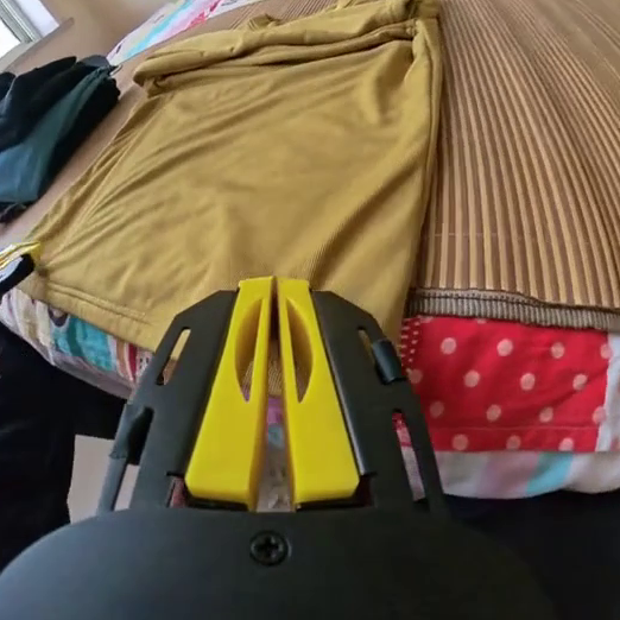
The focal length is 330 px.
At what distance from the camera does the surface at column 511, row 377 appear?
(A) 39 cm
(B) 11 cm
(C) 74 cm
(D) 20 cm
=> D
Could you estimate how far the surface at column 544, row 348 is from the camera?
(A) 41 cm
(B) 20 cm
(C) 86 cm
(D) 9 cm
=> B
Which has the lower depth value, the surface at column 289, row 170 or the surface at column 289, row 89?
(A) the surface at column 289, row 89
(B) the surface at column 289, row 170
=> B
